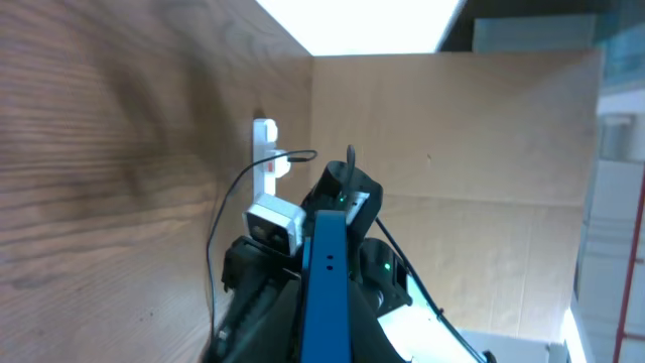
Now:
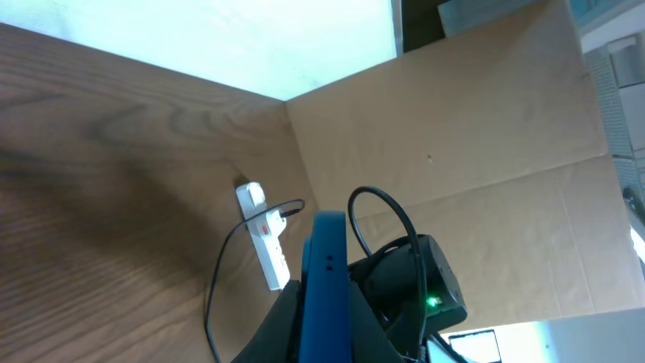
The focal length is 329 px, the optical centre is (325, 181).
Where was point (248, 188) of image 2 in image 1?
[266, 123]
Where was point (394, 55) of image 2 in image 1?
[431, 51]
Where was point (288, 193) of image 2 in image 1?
[291, 143]
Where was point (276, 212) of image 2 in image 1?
[286, 156]
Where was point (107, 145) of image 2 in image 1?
[167, 28]
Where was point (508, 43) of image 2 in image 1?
[538, 78]
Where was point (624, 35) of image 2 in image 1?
[623, 112]
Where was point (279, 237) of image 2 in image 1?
[277, 179]
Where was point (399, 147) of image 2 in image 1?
[405, 138]
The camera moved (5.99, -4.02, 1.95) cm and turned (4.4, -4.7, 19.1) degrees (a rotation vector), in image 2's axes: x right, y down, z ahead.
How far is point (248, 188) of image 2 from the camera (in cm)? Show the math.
Same point in image 1: (266, 123)
Lens distortion: small
With the camera's turn undone = (266, 123) rotated by (-4.4, 4.7, -19.1) degrees = (282, 166)
Parallax in x = 282 - 248 = 34 px
Pixels from centre = 282 - 325 = -43 px
Depth = (focal length * move right - pixels from centre * move ahead) / parallax = (329 * 5.99 - (-43) * 1.95) / 34 = (1970.71 - (-83.85)) / 34 = 2054.56 / 34 = 60.4 cm
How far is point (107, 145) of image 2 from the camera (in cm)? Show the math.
Same point in image 1: (167, 28)
Lens distortion: small
With the camera's turn undone = (167, 28) rotated by (-4.4, 4.7, -19.1) degrees = (168, 114)
Parallax in x = 168 - 107 = 61 px
Pixels from centre = 168 - 325 = -157 px
Depth = (focal length * move right - pixels from centre * move ahead) / parallax = (329 * 5.99 - (-157) * 1.95) / 61 = (1970.71 - (-306.15)) / 61 = 2276.86 / 61 = 37.3 cm
